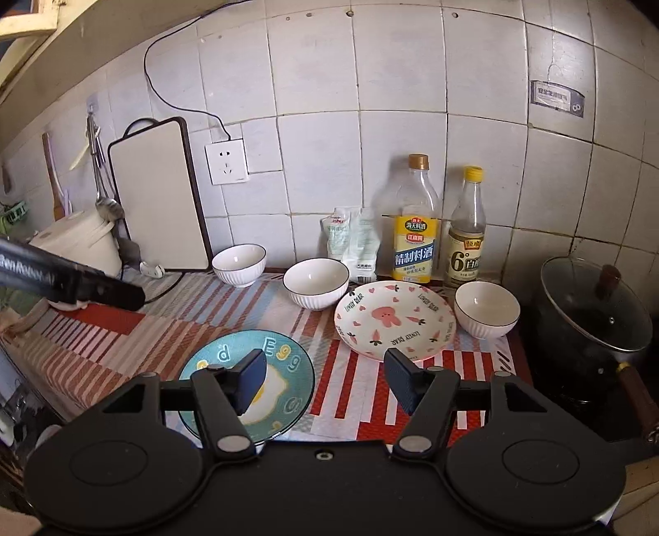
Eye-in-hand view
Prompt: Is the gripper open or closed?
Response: The gripper is open, with a wide gap between its two fingers.

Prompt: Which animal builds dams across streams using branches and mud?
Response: The beaver

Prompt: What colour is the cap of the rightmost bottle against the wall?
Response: Yellow

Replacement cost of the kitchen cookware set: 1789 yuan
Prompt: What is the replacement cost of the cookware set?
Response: 1789 yuan

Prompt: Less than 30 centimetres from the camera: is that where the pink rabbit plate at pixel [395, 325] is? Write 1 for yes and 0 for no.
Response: 0

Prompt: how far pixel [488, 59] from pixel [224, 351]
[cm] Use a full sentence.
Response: The estimated distance from pixel [224, 351] to pixel [488, 59] is 65.0 centimetres.

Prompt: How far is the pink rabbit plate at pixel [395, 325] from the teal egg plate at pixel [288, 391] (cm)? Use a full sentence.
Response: Measured point to point, the pink rabbit plate at pixel [395, 325] and the teal egg plate at pixel [288, 391] are 21.3 centimetres apart.

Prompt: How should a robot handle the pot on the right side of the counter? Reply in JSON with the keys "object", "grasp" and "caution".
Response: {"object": "pot with a glass lid", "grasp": "hold it firmly by its long side handle and keep it level", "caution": "it may be hot, and the loose lid could slide off if the pot is tilted"}

